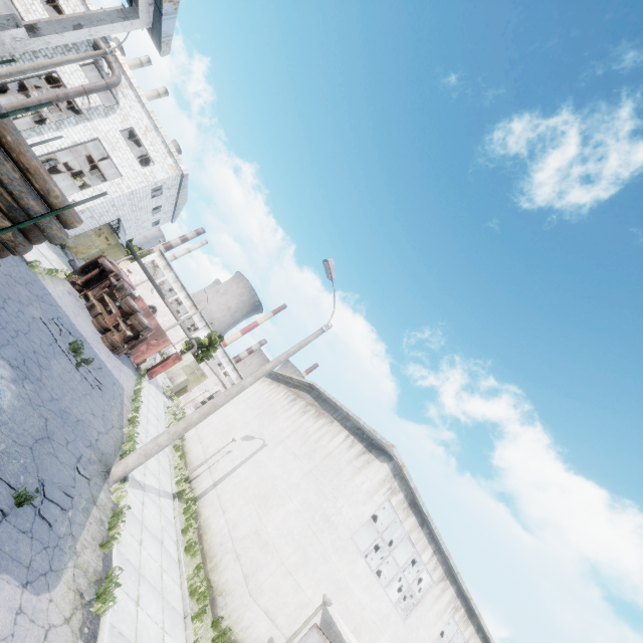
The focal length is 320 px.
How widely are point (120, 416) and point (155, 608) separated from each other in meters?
8.68

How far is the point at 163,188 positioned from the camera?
90.6ft

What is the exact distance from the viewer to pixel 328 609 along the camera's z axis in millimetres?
11469

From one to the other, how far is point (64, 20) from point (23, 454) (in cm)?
1051

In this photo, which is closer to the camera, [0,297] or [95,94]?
[0,297]

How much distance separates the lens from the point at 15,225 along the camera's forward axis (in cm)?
525

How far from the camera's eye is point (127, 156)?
2409 centimetres

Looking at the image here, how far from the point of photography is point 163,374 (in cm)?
3956

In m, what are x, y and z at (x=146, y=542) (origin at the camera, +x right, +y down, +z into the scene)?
(-5.15, 6.48, 9.45)

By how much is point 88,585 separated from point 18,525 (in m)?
1.82

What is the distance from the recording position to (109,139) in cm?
2353

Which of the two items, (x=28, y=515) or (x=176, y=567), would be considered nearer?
(x=28, y=515)

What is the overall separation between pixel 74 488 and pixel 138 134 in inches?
1017

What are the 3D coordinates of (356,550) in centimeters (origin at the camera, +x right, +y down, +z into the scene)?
(133, 876, 1233)

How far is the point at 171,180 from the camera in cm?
2666

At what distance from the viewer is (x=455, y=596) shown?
15219mm

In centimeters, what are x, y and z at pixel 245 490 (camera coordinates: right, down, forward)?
(-356, 795, 1510)

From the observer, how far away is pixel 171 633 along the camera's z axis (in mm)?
7781

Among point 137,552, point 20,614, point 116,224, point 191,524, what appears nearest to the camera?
point 20,614

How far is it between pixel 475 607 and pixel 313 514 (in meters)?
10.5

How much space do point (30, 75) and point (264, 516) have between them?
30844 mm

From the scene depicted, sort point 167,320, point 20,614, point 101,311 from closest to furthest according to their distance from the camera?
1. point 20,614
2. point 101,311
3. point 167,320

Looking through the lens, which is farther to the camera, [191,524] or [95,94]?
[95,94]
